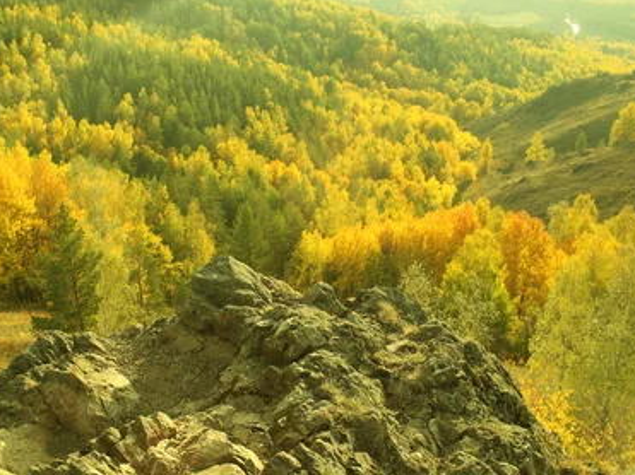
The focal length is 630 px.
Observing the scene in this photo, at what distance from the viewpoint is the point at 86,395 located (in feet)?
63.1

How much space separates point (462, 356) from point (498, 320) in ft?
152

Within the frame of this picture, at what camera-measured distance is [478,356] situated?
2509 centimetres

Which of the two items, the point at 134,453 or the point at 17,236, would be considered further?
the point at 17,236

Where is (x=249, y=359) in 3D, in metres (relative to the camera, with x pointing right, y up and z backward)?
(-2.34, -4.16, -21.50)

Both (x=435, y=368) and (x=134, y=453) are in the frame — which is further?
(x=435, y=368)

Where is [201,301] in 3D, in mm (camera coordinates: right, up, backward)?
(-4490, -2474, -24276)

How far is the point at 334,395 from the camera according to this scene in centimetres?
1927

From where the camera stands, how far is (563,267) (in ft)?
221

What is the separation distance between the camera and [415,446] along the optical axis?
1936 cm

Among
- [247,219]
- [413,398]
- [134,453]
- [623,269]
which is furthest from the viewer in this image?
[247,219]

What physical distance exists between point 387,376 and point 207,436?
763cm

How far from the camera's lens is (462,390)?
2210 cm

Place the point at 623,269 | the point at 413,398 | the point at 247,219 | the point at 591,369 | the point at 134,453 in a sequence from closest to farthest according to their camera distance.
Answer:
the point at 134,453 < the point at 413,398 < the point at 591,369 < the point at 623,269 < the point at 247,219

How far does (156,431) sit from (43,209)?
65.2 m

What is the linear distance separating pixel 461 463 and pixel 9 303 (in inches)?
2355

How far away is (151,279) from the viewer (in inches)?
2536

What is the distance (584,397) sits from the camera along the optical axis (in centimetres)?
3862

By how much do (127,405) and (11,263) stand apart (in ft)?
172

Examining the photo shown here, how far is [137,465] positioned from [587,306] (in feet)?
151

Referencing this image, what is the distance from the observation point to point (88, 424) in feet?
61.6

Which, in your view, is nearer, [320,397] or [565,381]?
[320,397]

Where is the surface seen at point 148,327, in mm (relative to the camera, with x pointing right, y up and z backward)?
(-6815, -3613, -25268)
